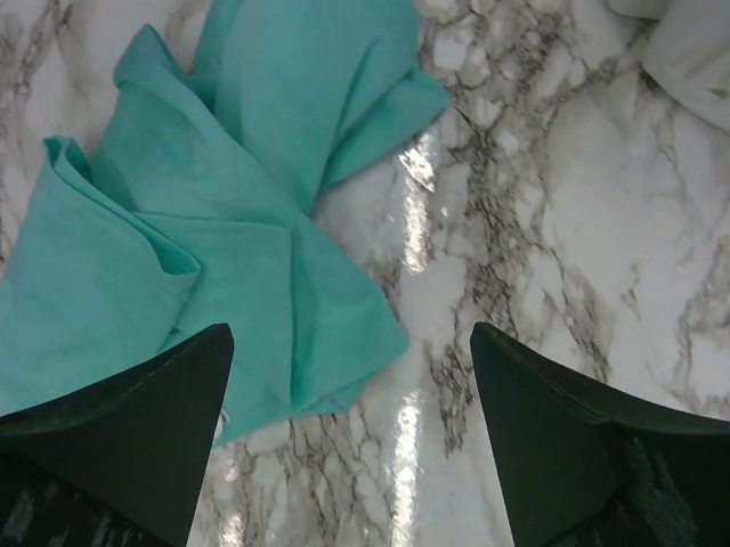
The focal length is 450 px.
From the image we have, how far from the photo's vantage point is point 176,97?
216 millimetres

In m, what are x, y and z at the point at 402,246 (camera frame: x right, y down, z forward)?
(0.021, -0.018, 0.284)

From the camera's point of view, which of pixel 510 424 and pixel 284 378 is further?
pixel 284 378

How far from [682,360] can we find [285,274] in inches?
9.76

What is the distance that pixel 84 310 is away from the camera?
0.261 metres

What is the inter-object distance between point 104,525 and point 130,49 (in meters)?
0.241

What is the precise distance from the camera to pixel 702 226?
276mm

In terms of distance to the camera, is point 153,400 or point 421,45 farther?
point 421,45

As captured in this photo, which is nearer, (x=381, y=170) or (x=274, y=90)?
(x=274, y=90)

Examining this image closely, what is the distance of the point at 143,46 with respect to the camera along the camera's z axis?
0.761 feet

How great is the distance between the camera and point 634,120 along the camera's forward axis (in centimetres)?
27.9

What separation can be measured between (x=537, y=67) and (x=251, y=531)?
349 mm

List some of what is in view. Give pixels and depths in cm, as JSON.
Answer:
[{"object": "shirt", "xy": [228, 194], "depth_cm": 22.9}]

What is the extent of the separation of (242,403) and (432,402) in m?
0.120

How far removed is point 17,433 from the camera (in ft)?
0.210

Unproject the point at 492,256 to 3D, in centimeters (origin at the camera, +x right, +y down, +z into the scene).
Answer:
(7.8, -1.2, 28.2)

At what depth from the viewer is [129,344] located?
0.269 metres

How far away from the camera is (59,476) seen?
0.068 m
